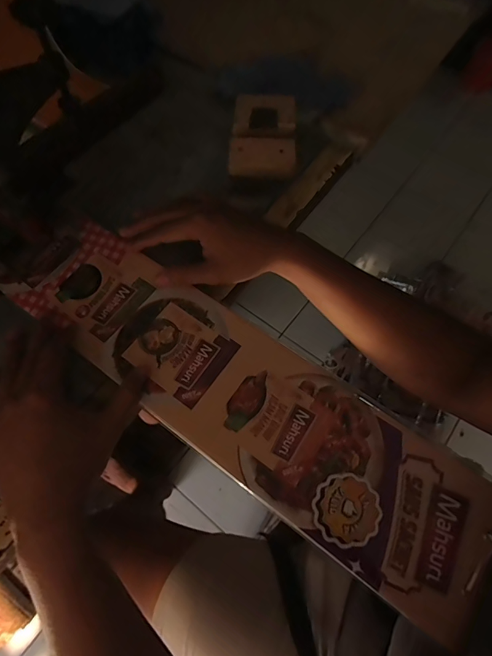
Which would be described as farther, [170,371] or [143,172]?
[143,172]

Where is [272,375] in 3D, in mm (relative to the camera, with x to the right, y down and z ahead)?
(25, 45, 374)

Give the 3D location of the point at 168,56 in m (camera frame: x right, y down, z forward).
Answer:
(-0.119, -0.417, 0.574)

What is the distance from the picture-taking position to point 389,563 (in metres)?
0.315

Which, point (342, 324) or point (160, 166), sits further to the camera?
point (160, 166)

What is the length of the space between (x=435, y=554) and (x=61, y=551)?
288mm

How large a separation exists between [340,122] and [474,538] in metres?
0.494

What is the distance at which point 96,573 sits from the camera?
30.2cm

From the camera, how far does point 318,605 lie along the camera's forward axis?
453 mm

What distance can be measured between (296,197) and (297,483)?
0.327 m

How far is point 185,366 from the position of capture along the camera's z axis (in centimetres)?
37.3

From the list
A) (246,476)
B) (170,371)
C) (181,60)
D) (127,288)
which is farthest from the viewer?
(181,60)

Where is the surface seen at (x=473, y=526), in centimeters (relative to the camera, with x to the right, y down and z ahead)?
(18.2, 15.9, 33.0)

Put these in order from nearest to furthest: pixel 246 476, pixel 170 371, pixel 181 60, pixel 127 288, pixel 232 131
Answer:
pixel 246 476 < pixel 170 371 < pixel 127 288 < pixel 232 131 < pixel 181 60

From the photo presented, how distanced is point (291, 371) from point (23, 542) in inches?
10.02

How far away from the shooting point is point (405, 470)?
0.344m

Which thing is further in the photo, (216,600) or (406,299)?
(216,600)

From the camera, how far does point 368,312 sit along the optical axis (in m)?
0.418

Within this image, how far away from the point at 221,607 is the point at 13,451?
1.155 ft

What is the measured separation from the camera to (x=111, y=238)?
17.00 inches

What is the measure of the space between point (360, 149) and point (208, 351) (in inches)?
14.15

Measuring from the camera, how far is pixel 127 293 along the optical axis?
0.404 meters

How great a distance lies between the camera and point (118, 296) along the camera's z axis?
15.81 inches
